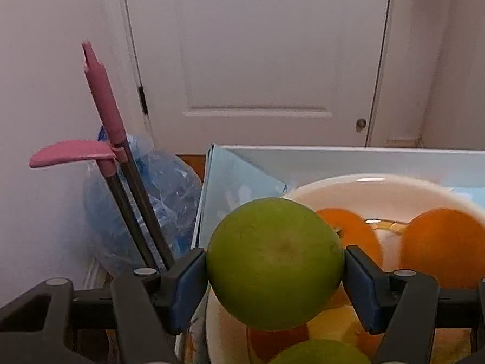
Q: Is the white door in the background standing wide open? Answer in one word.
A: No
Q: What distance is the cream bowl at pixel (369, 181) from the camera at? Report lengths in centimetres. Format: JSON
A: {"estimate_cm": 27.0}
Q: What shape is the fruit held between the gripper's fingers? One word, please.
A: Round
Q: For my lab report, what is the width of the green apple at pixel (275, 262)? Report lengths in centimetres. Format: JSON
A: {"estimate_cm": 4.8}
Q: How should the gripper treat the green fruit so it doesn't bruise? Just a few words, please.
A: Hold gently, don't squeeze hard
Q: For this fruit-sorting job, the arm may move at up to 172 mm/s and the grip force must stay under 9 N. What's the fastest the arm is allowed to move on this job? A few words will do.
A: Up to 172 mm/s
